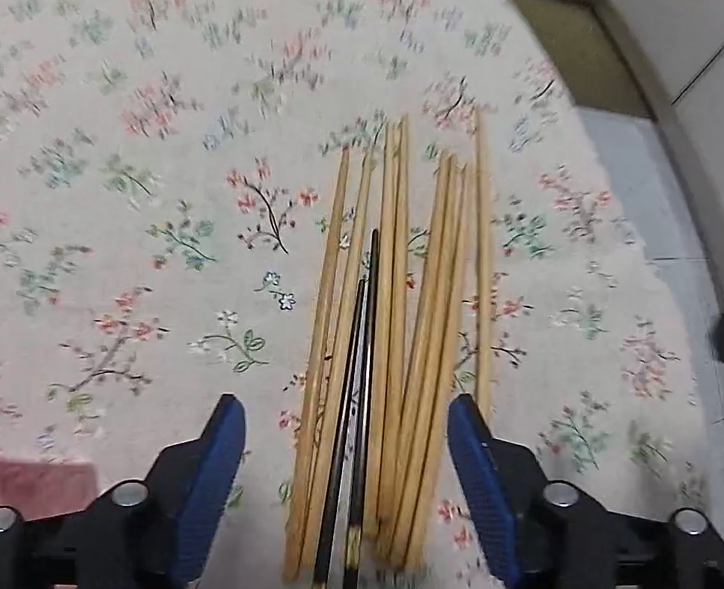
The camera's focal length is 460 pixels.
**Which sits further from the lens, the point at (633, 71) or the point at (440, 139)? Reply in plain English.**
The point at (633, 71) is further away.

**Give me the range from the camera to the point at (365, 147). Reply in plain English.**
I'd say 27.3 centimetres.

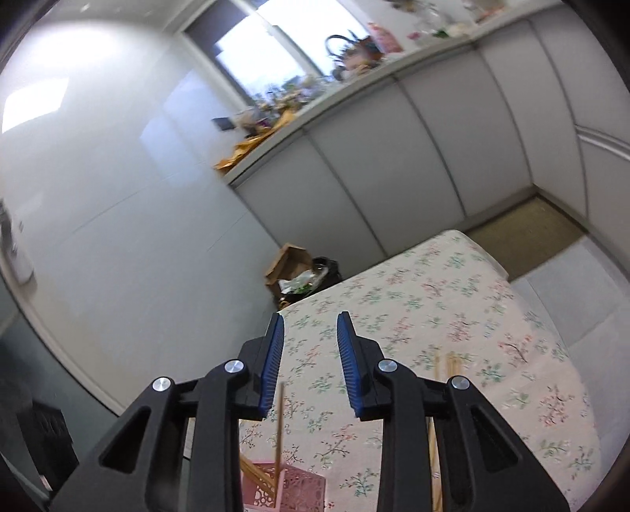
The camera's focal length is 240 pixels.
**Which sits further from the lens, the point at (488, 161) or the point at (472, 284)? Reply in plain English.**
The point at (488, 161) is further away.

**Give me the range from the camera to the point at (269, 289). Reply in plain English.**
I'd say 92.3 centimetres.

